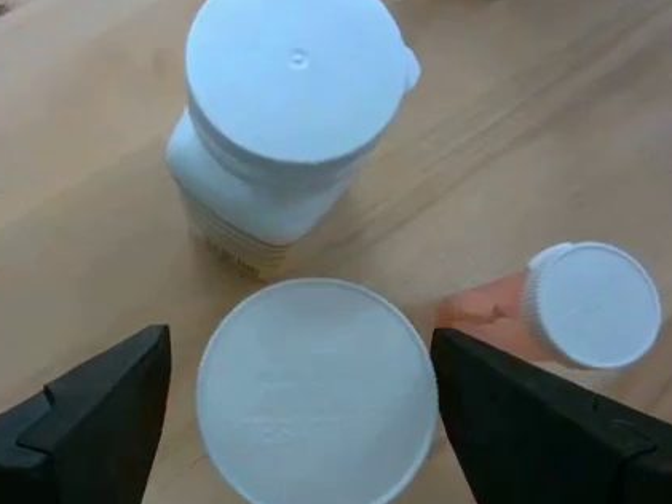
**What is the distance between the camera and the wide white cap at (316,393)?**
92 millimeters.

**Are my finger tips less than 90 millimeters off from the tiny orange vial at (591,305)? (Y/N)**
Y.

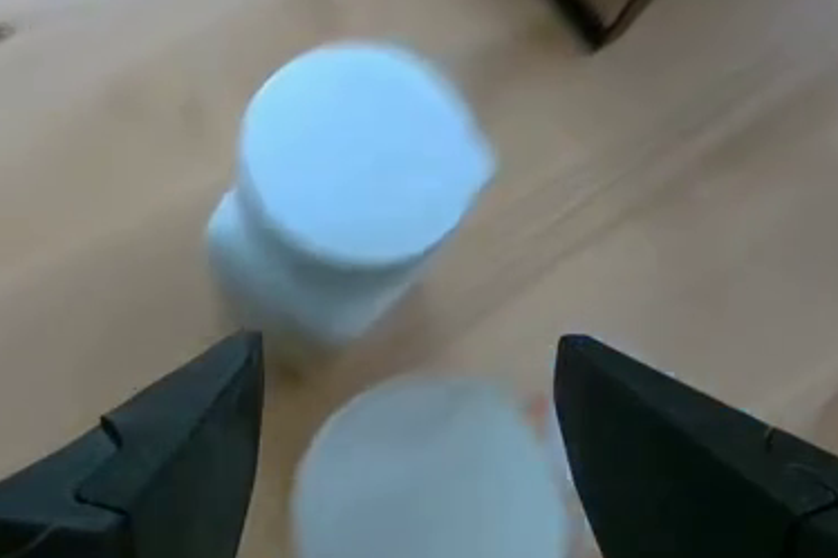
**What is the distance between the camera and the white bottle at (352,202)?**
116 millimeters.

